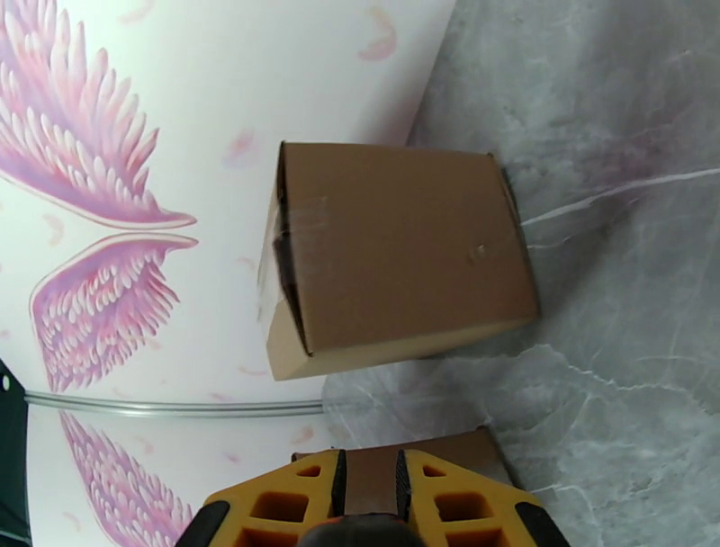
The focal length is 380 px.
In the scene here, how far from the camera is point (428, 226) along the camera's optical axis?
23.5 cm

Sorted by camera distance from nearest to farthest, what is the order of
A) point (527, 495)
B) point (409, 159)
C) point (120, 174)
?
point (527, 495) → point (409, 159) → point (120, 174)

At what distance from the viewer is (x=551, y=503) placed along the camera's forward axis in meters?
0.211

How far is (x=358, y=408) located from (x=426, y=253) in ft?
1.603

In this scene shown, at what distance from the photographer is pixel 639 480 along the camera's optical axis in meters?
0.145

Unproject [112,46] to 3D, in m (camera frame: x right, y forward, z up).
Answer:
(-0.278, 0.273, 0.245)

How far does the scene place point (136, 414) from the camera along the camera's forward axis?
2.716ft

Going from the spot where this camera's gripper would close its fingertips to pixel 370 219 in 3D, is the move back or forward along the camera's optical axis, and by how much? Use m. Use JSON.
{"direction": "forward", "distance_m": 0.133}

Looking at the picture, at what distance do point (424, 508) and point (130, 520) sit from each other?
101.7 centimetres

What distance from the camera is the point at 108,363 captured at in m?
0.689

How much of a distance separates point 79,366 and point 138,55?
0.748 metres

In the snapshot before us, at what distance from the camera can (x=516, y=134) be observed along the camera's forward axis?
26.6 centimetres

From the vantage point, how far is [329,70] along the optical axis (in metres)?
0.371

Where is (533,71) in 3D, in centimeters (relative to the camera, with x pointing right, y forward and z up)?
(12.4, 23.6, 15.2)

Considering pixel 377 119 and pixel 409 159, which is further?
pixel 377 119

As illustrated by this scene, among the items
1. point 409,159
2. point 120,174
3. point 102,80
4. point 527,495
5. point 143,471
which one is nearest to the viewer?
point 527,495

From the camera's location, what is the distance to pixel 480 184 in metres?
0.262

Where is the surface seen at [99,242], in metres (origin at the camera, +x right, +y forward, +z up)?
(-0.411, 0.464, 0.047)

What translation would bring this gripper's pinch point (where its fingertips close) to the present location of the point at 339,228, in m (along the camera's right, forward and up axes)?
(-0.019, 0.125, 0.074)

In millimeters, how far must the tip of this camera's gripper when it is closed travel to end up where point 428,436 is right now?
343

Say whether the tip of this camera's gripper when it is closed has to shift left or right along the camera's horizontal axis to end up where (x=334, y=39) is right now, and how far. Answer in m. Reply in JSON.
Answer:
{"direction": "left", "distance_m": 0.039}

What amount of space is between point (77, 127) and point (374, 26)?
0.373 m

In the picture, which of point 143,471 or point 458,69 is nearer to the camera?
point 458,69

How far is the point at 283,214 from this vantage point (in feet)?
0.682

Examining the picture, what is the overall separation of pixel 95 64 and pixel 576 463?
0.575 metres

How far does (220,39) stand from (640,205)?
39.5 centimetres

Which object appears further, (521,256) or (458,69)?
(458,69)
